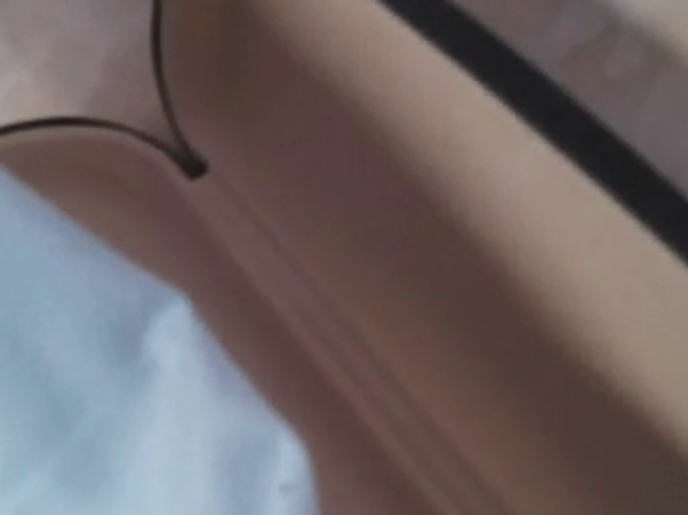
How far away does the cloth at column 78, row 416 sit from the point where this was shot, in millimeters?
Depth: 113mm.

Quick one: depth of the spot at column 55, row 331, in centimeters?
Its depth is about 11.0cm.

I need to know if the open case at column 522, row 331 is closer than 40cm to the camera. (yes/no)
yes

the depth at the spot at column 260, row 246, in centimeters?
Approximately 18.8cm.

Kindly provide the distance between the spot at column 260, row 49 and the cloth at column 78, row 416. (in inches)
Just about 3.8in.

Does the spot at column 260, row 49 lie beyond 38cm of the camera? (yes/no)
no

